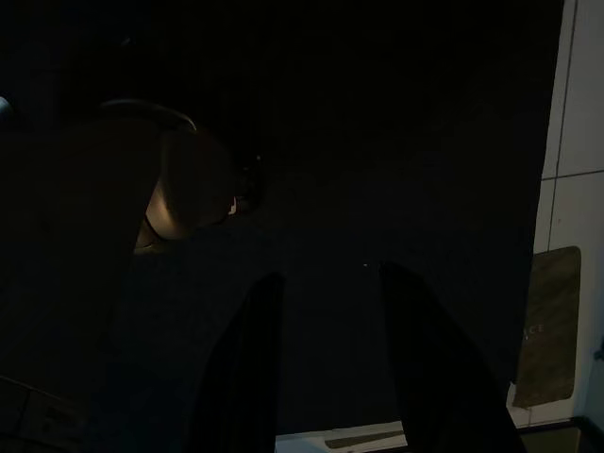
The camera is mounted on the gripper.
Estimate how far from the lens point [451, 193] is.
55.1 cm
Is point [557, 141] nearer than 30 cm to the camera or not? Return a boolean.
false
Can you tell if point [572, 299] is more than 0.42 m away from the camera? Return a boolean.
true
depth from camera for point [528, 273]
60.5 cm
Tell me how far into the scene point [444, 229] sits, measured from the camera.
56.8 cm
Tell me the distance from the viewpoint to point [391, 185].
54.2 cm
